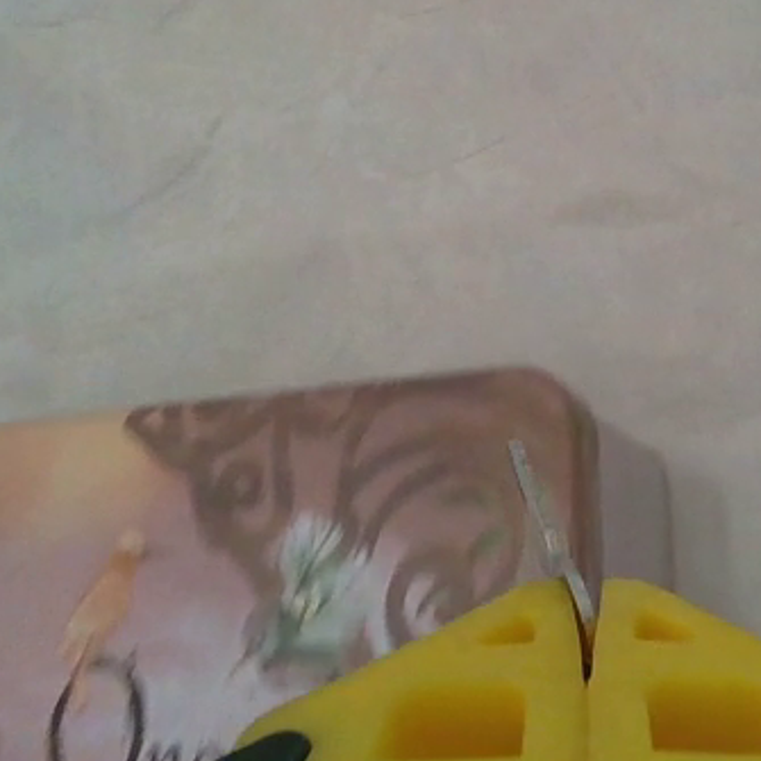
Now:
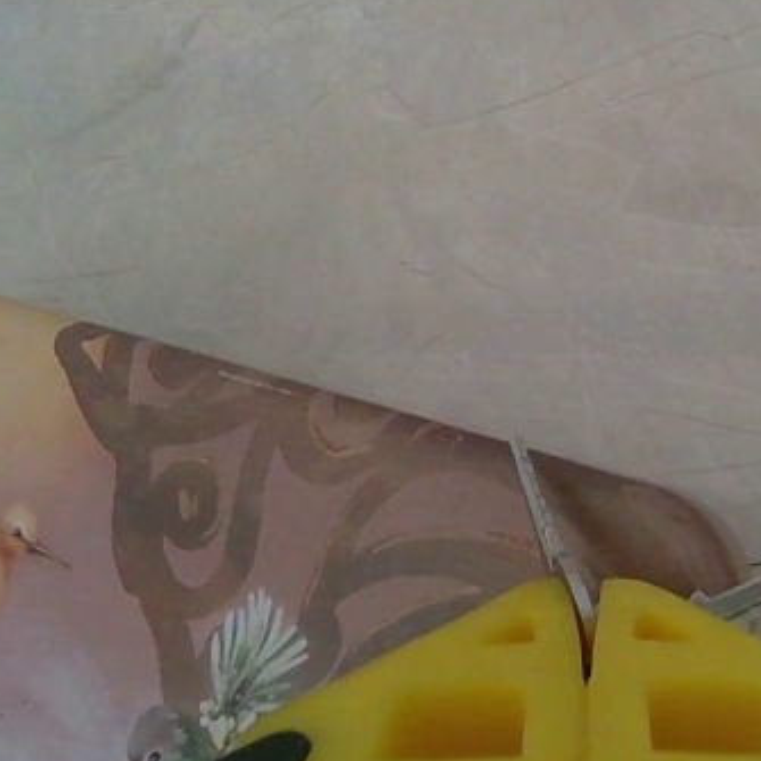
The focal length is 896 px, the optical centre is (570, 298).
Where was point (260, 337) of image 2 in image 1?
[287, 346]
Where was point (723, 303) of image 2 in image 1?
[624, 279]
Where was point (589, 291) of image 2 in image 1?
[530, 283]
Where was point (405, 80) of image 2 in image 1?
[384, 147]
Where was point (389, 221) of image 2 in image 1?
[380, 250]
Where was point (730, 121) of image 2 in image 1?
[620, 154]
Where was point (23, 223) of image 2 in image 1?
[89, 284]
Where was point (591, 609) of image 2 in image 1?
on the gripper
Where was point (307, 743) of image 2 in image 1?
on the gripper
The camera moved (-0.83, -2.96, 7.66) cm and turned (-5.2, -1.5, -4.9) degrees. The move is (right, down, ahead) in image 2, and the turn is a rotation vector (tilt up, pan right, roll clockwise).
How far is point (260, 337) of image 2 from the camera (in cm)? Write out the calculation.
In image 1: (287, 346)
Lens distortion: small
Without the rotation = (287, 346) rotated by (5.2, 1.5, 4.9) degrees = (313, 241)
Disparity in y = 241 - 337 = -96 px
Pixels from centre = 241 - 298 = -57 px
Depth = (focal length * move down - pixels from centre * move ahead) / disparity = (896 * (-2.96) - (-57) * 7.66) / (-96) = (-2652.16 - (-436.62)) / (-96) = -2215.54 / (-96) = 23.1 cm
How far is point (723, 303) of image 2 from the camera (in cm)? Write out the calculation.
In image 1: (624, 279)
Lens distortion: small
Without the rotation = (624, 279) rotated by (5.2, 1.5, 4.9) degrees = (653, 203)
Disparity in y = 203 - 303 = -100 px
Pixels from centre = 203 - 298 = -95 px
Depth = (focal length * move down - pixels from centre * move ahead) / disparity = (896 * (-2.96) - (-95) * 7.66) / (-100) = (-2652.16 - (-727.7)) / (-100) = -1924.46 / (-100) = 19.2 cm
